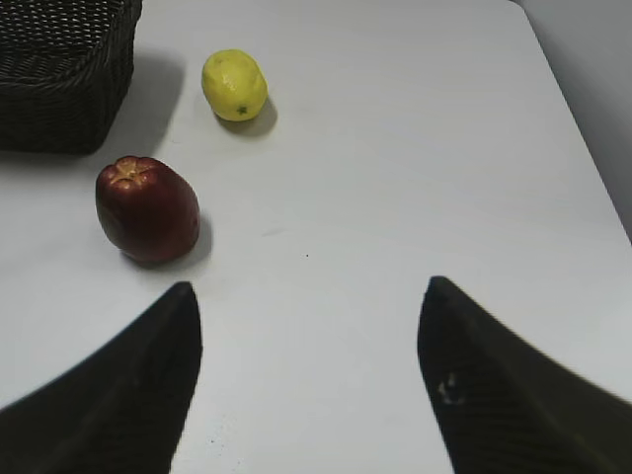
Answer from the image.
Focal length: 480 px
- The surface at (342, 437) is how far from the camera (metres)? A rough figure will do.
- The surface at (342, 437) sits about 0.29 metres away.
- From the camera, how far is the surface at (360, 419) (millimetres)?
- 292 millimetres or so.
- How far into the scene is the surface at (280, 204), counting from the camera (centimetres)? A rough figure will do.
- Approximately 39 centimetres.
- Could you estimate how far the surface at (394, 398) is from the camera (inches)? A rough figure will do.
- The depth is 12 inches.
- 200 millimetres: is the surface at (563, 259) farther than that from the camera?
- yes
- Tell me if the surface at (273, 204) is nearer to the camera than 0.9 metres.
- yes
